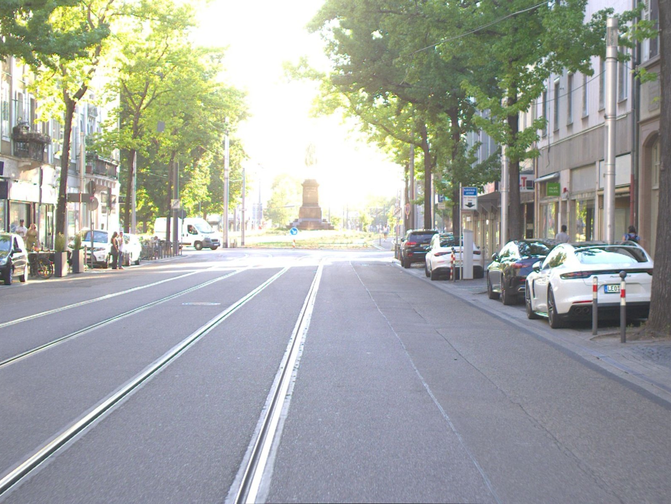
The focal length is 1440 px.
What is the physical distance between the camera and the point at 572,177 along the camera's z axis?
2197 inches

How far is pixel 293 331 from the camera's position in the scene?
69.9 feet

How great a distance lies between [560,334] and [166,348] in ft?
22.1

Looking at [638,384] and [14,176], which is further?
[14,176]

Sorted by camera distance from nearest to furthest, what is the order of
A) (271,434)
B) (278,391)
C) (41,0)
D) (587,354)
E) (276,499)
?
(276,499) → (271,434) → (278,391) → (587,354) → (41,0)

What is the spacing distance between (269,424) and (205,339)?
8455mm

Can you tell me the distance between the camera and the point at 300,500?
26.3 ft

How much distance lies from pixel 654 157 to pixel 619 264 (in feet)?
63.8

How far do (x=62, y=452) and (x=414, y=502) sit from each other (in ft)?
9.78

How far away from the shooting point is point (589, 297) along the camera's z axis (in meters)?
22.5

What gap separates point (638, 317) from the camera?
75.1ft

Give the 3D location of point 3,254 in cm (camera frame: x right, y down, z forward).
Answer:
(-944, 7, 4107)

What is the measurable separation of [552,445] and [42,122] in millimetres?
58901

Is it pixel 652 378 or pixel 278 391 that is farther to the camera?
pixel 652 378

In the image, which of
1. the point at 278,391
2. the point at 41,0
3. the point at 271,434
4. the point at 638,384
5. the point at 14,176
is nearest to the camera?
the point at 271,434

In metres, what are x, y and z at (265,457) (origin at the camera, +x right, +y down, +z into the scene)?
(-0.47, 1.38, 9.73)

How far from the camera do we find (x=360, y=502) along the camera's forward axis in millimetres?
8035

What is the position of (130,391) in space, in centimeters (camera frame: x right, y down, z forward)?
(-190, 128, 1335)

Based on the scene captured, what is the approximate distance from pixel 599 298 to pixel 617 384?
297 inches

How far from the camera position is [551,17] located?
37.8 m

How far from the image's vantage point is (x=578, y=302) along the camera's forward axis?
22.7 m

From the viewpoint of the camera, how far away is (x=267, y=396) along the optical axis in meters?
13.2

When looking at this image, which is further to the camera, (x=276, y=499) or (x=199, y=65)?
(x=199, y=65)
